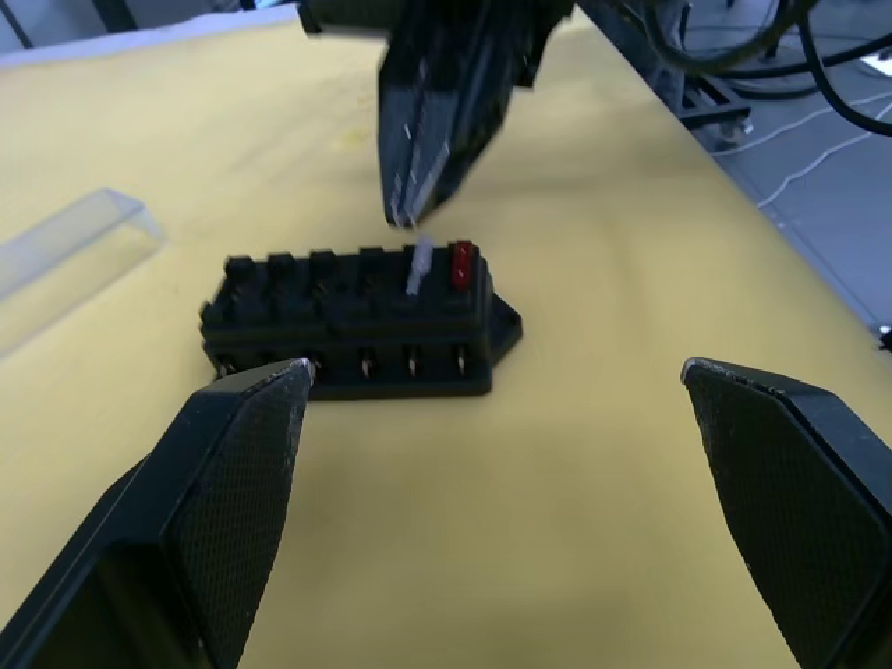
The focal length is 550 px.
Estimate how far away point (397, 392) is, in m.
0.167
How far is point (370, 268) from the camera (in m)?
0.173
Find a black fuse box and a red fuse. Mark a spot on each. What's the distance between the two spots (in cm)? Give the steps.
Black fuse box: at (379, 342), depth ≈ 16.0 cm
Red fuse: at (463, 254), depth ≈ 16.1 cm
Difference across the image ≈ 3.5 cm
Depth difference = 16.1 − 16.0 = 0.1 cm
Distance = √(difference across the image² + depth difference²) = √(3.5² + 0.1²) = 3.5 cm
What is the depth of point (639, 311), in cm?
17.9
